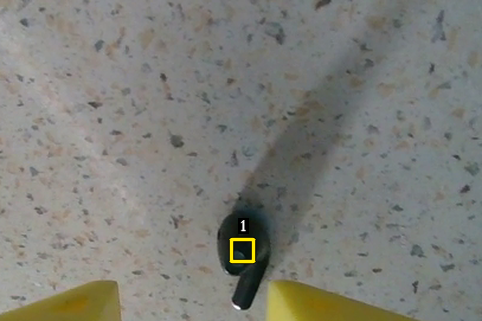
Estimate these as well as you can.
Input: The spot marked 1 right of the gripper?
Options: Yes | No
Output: Yes
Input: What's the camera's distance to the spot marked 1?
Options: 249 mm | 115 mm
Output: 115 mm
